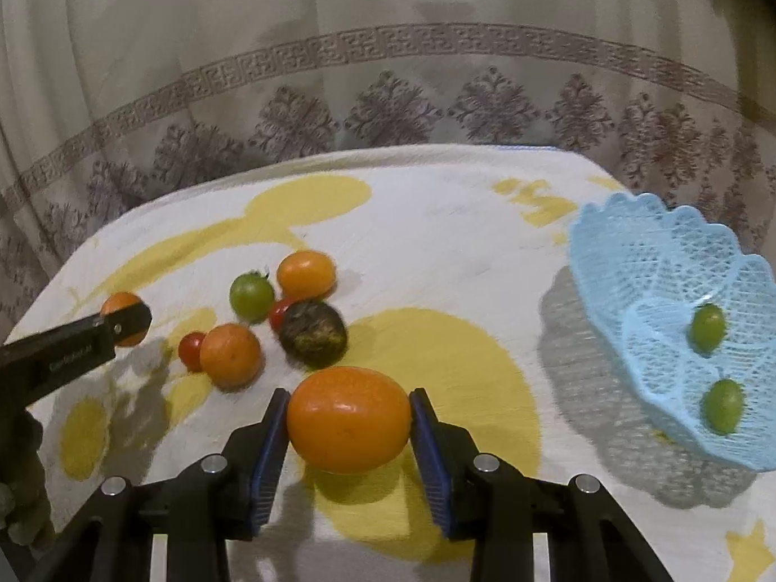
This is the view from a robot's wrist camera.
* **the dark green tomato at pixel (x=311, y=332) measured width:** 4.2 centimetres
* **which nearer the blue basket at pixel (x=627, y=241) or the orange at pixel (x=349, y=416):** The orange
